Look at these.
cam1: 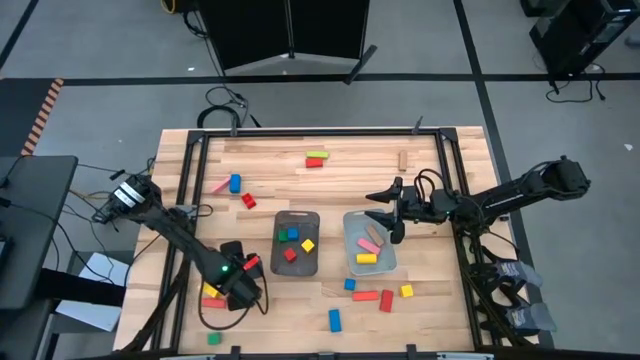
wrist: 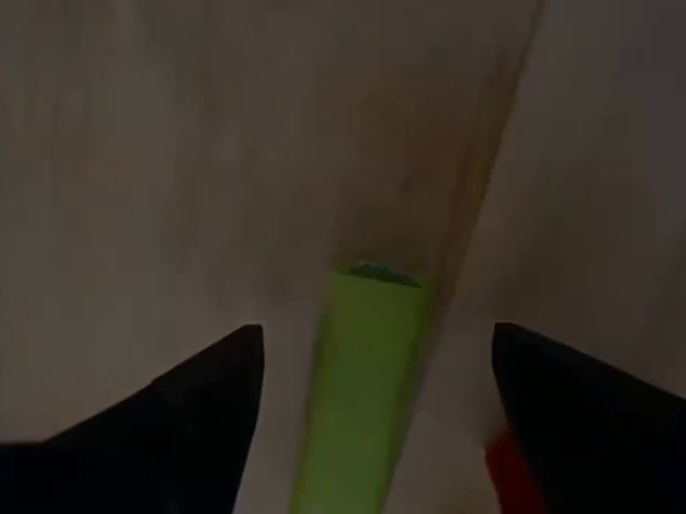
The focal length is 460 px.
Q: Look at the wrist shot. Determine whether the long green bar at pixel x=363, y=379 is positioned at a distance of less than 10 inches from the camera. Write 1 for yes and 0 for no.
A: 1
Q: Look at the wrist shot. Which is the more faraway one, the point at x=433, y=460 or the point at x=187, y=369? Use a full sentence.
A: Ranking the point at x=433, y=460 and the point at x=187, y=369 by depth, the farther comes out as the point at x=433, y=460.
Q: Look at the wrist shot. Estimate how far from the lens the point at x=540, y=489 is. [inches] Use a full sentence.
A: From where the picture was taken, the point at x=540, y=489 is about 3.4 inches away.
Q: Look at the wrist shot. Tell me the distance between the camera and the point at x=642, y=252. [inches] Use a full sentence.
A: The estimated depth of the point at x=642, y=252 from the camera is 4.2 inches.
